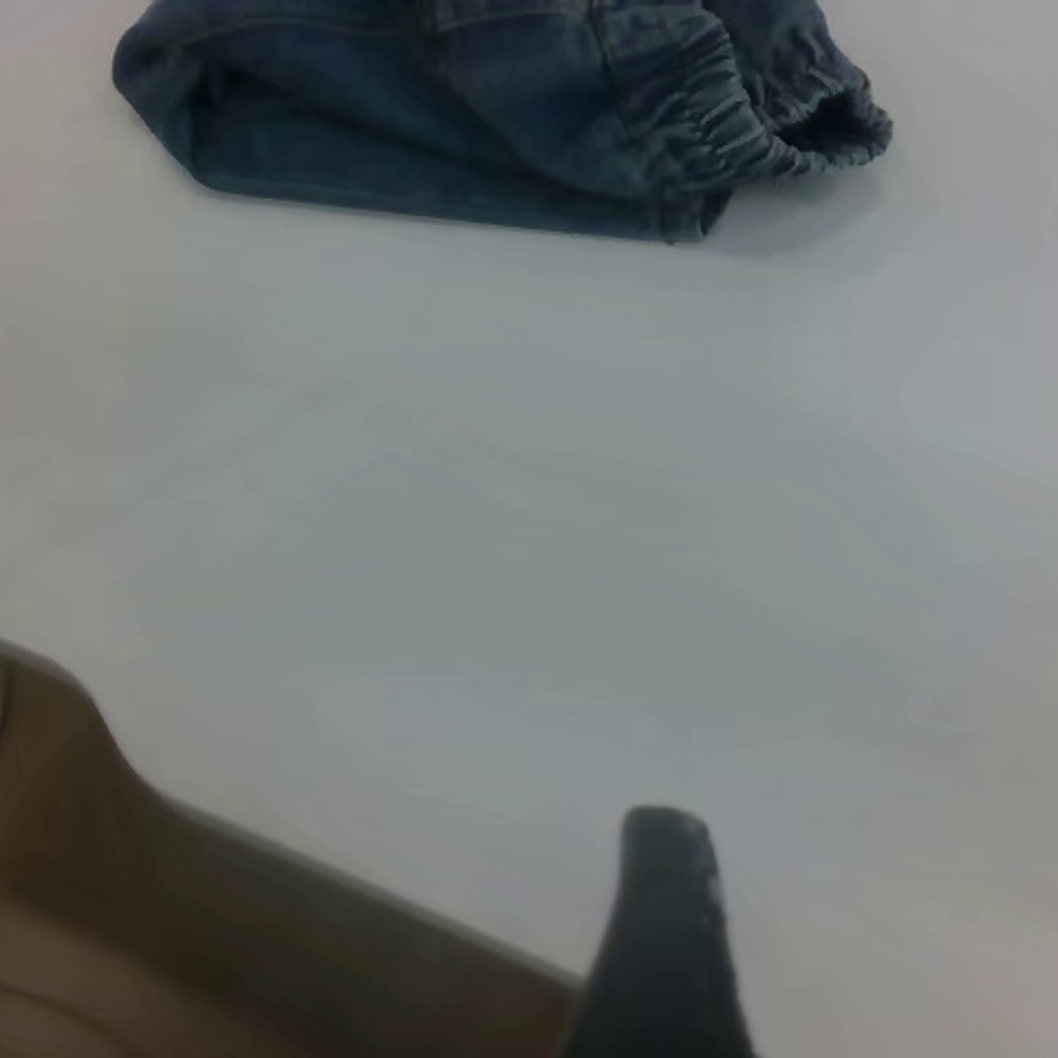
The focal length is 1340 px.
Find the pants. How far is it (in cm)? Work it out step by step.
Location: (483, 109)
Endpoints: (142, 121), (889, 121)
Span in the image = 889 - 142 = 747 px
Real span ≈ 28.9 cm
Depth = focal length × real span / span in the image = 1340 × 28.9 / 747 = 51.8 cm
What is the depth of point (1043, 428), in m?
0.47
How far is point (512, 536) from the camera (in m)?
0.45
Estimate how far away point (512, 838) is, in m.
0.41
